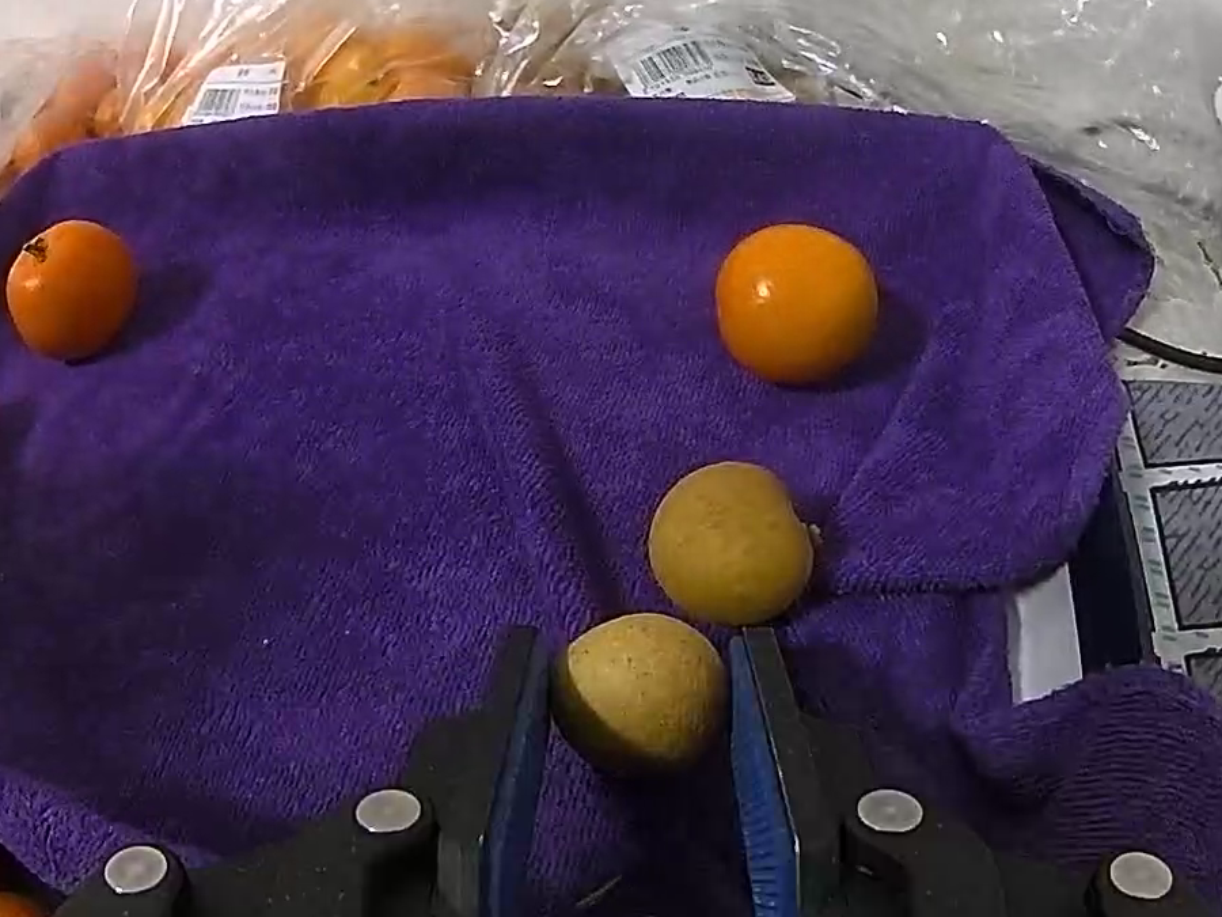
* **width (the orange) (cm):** 3
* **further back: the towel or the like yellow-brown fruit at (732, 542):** towel
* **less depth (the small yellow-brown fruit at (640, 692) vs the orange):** small yellow-brown fruit
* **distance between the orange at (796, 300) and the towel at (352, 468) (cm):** 10
